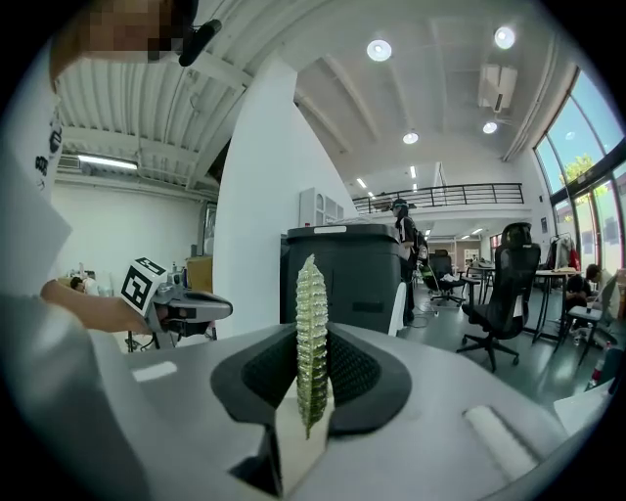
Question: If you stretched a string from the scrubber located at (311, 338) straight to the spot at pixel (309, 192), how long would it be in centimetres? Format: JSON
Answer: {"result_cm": 198.5}

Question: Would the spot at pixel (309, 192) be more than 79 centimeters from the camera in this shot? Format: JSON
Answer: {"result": true}

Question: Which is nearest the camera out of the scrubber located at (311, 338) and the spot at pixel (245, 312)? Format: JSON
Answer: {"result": "scrubber located at (311, 338)"}

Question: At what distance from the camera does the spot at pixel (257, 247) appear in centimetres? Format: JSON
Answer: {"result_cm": 56.2}

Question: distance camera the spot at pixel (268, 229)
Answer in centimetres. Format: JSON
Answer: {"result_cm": 60.3}

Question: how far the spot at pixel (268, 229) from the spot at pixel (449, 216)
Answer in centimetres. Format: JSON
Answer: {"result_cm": 544.6}

